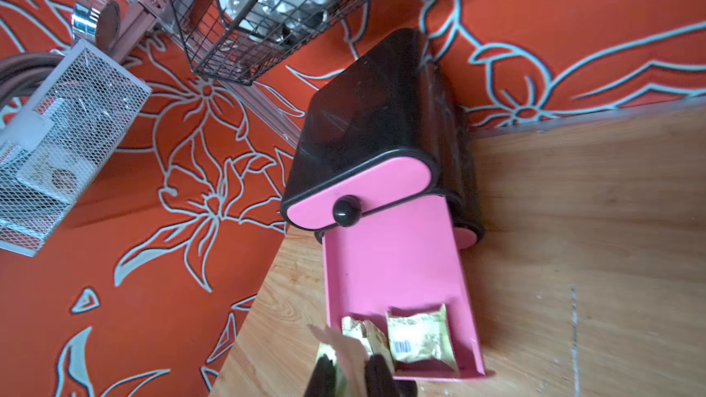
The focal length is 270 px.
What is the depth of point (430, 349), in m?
0.264
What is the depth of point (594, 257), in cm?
25.9
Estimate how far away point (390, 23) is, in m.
0.358
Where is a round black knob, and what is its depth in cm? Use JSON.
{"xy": [346, 210], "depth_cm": 27.9}
